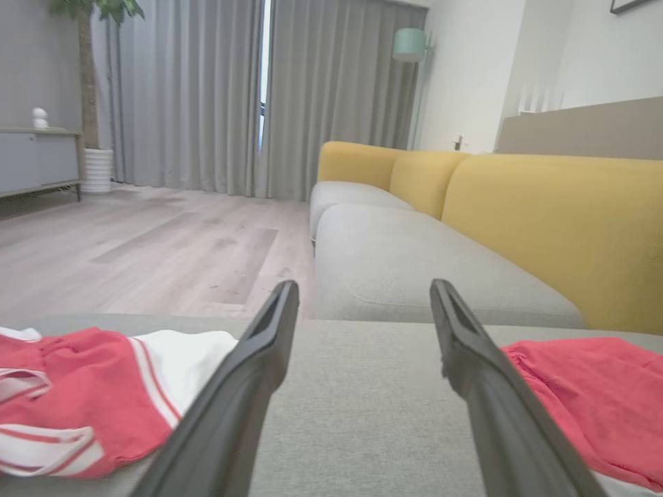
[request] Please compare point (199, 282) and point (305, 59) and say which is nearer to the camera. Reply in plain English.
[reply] The nearer one is point (199, 282).
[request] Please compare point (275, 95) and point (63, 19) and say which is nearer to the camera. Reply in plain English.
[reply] The nearer one is point (63, 19).
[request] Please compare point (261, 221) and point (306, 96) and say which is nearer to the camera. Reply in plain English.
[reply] The nearer one is point (261, 221).
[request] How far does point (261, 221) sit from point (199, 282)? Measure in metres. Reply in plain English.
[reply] Roughly 1.23 m in a straight line.
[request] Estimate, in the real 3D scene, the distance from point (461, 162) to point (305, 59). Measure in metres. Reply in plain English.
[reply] ~2.49 m
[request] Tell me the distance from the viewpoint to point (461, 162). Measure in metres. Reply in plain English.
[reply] About 1.61 m.
